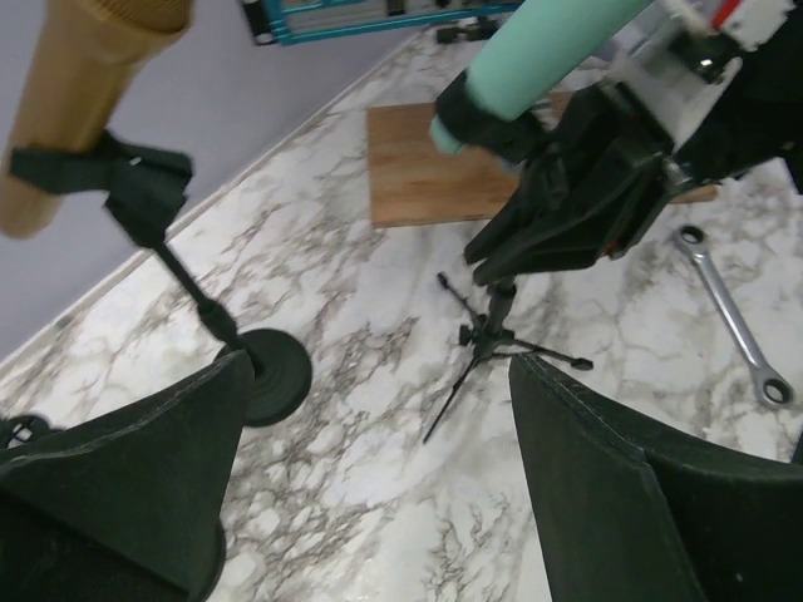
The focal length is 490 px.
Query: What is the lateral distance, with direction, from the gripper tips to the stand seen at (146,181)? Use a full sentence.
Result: The TCP must translate sideways to align with the stand seen at (146,181), by 13.3 cm to the left.
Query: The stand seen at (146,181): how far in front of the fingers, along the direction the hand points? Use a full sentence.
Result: Along the gripper's pointing direction, the stand seen at (146,181) lies ahead of the fingertips by 13.9 cm.
